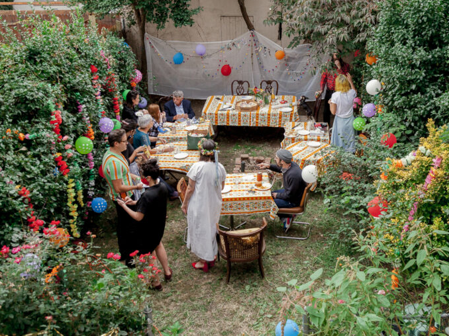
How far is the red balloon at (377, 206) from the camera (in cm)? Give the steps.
Edges: (368, 213), (385, 200)
Physical size ≈ 23.8 cm
Size in pixels = √((385 - 368)² + (213 - 200)²) = 21 px
Focal length ≈ 430 px
Distance = focal length × physical size / size in pixels = 430 × 23.8 / 21 = 487.3 cm
